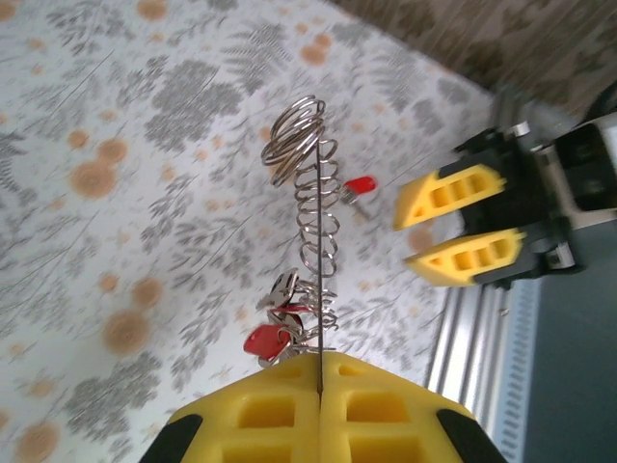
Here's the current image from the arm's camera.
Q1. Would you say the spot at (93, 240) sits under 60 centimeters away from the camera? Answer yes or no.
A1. Yes.

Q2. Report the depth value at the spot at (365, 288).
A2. 44.9 centimeters.

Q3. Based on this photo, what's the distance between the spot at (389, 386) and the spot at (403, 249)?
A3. 42.6 centimeters.

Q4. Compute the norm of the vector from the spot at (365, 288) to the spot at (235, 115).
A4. 28.2 centimeters.

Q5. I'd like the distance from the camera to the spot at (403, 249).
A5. 48.6 centimeters.

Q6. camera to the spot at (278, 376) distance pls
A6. 7.8 centimeters.

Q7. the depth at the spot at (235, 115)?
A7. 49.8 centimeters.

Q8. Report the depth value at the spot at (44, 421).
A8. 31.8 centimeters.

